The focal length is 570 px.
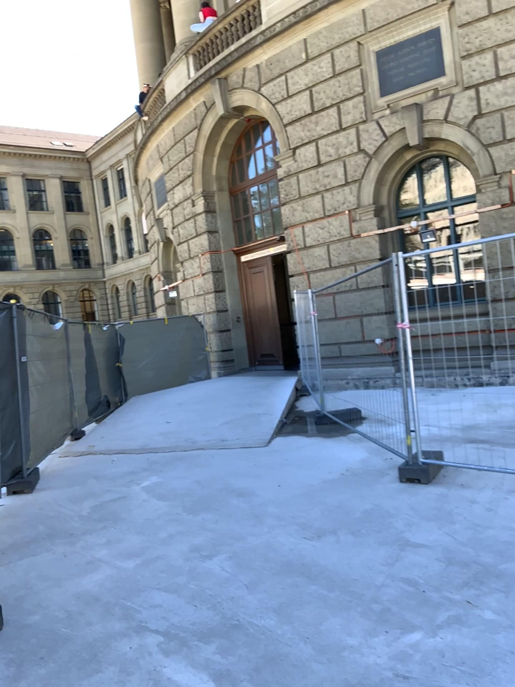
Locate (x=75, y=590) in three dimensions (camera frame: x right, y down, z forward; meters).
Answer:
(-1.07, 1.46, 3.36)

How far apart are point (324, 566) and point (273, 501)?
1.33 meters

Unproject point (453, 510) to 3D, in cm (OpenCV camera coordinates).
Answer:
(138, 119, 407)

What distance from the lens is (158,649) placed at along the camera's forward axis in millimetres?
2639

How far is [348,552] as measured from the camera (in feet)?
11.5

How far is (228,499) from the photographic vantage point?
4.85 meters

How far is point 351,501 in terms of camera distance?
176 inches

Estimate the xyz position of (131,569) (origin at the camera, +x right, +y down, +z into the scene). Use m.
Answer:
(-0.80, 1.43, 3.60)

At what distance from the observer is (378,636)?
2.57m

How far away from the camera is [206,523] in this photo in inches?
170

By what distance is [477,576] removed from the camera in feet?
10.00

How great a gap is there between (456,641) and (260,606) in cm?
97

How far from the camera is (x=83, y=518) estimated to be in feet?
15.4

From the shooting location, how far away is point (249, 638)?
2.65m
